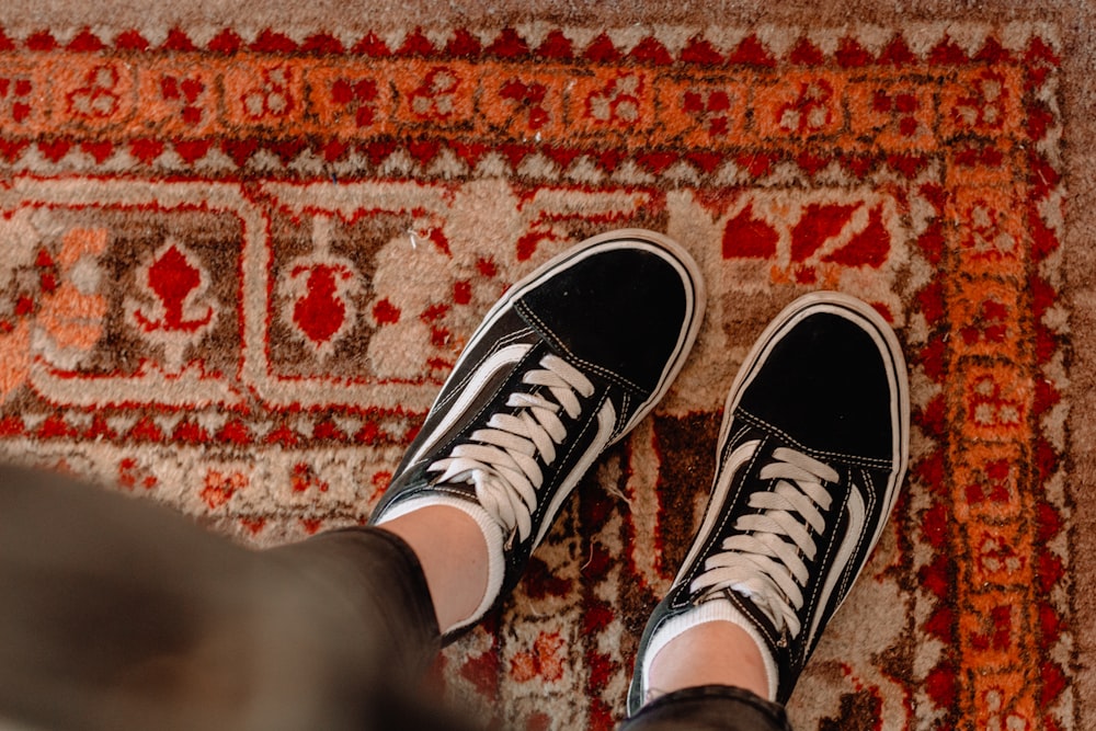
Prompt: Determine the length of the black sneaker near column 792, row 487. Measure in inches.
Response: 10.3 inches.

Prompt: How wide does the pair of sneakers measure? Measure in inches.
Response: 10.2 inches.

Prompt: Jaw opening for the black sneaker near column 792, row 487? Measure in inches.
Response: 4.0 inches.

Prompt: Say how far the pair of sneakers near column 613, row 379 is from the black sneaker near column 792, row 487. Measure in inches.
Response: 4.6 inches.

